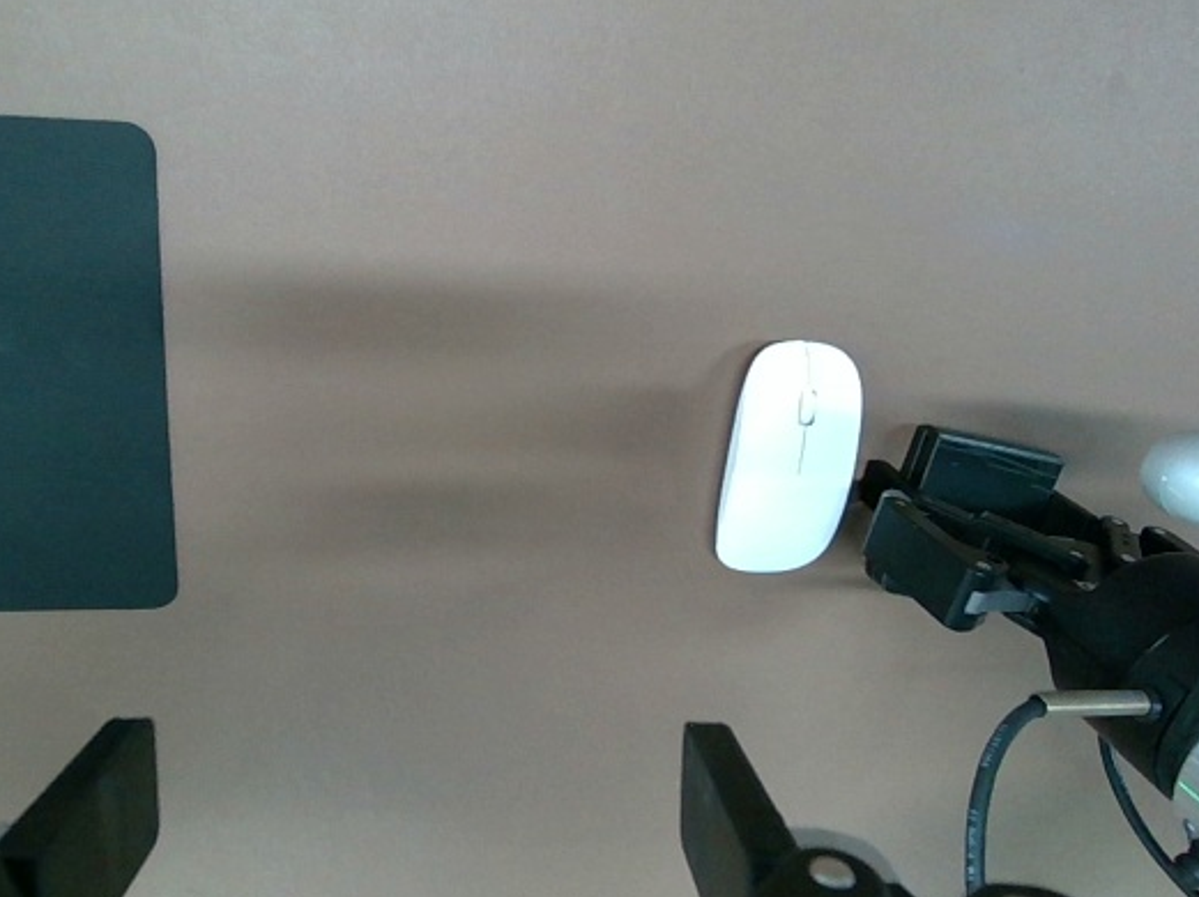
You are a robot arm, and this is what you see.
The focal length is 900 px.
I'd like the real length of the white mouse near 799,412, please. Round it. 11 cm
